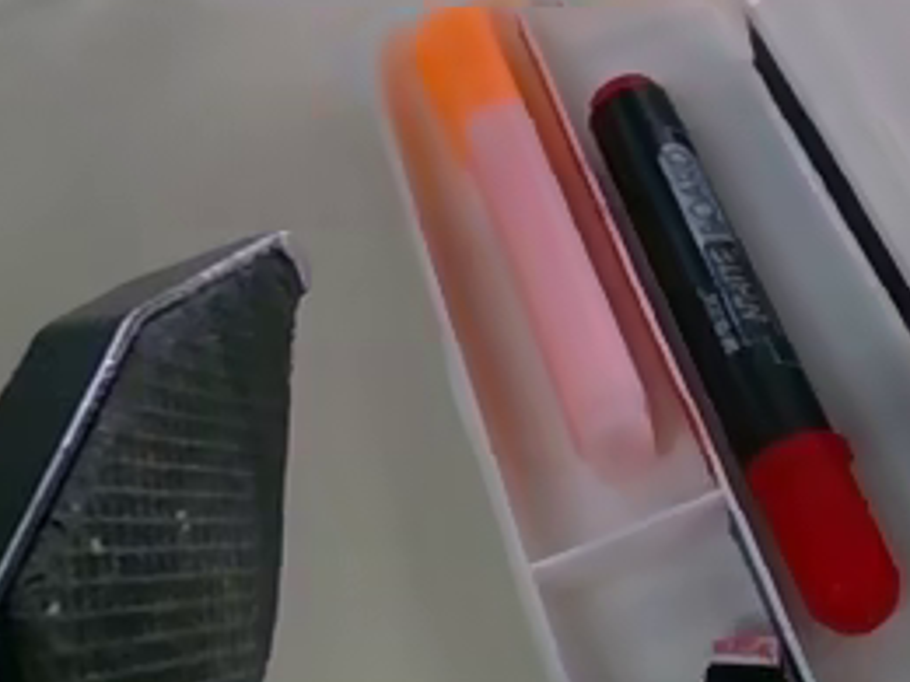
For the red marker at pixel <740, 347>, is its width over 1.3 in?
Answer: No.
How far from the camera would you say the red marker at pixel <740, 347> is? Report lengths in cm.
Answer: 24.8
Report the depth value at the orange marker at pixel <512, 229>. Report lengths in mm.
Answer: 264
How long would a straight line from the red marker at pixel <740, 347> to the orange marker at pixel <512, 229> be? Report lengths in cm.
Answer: 5.0
